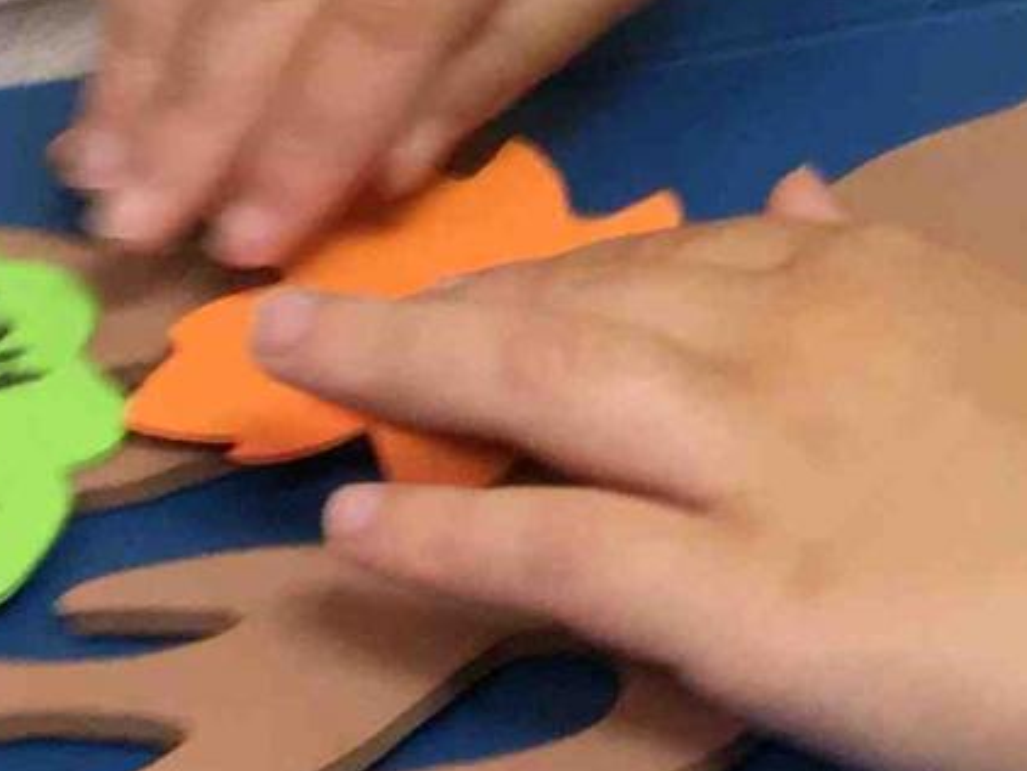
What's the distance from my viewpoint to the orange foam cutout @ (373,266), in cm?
About 54.7 centimetres.
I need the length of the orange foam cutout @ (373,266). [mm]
About 67 millimetres.
